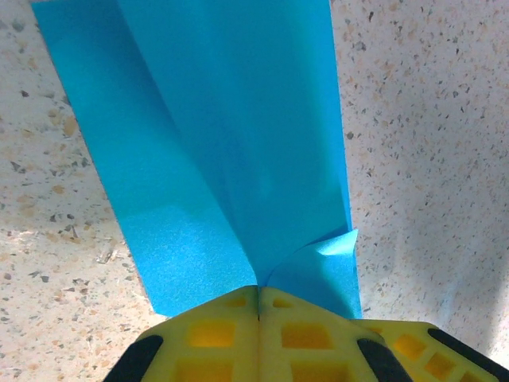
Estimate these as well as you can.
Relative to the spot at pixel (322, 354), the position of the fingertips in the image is higher.
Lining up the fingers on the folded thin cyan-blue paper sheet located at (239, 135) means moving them 0.007 m to the left and 0.040 m up.
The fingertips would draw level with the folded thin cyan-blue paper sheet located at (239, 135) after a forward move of 0.039 m.
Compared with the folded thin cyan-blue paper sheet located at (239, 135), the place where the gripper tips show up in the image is lower.
